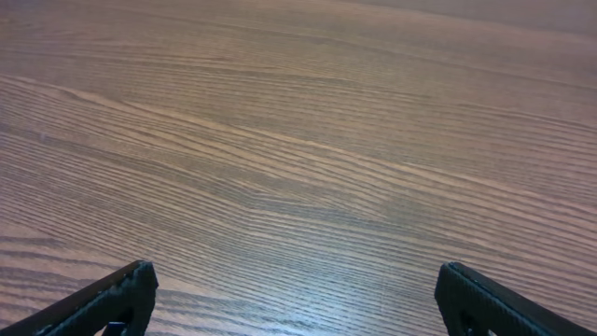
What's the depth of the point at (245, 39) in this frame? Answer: Approximately 44.6 cm
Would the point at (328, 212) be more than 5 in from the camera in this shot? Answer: Yep
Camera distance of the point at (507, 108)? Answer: Approximately 35.1 cm
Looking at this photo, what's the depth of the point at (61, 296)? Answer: Approximately 20.5 cm
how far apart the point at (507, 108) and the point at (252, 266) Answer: Approximately 33.9 cm
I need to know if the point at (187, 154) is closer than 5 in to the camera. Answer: Nope
